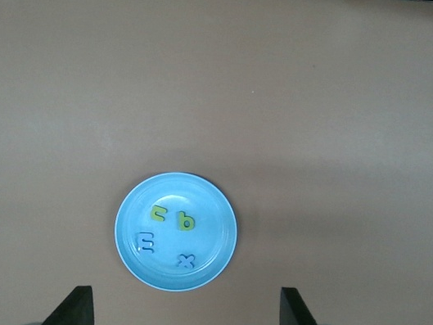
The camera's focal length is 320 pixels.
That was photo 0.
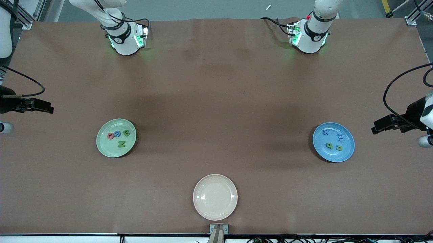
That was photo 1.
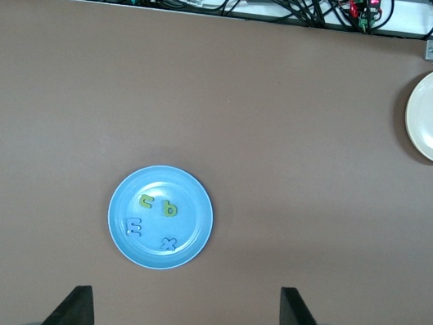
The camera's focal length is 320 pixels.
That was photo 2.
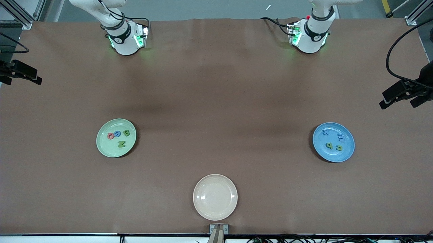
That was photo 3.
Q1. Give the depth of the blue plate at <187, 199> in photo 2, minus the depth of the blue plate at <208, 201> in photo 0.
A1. 3.6 inches

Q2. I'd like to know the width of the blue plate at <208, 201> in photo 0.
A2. 7.9 inches

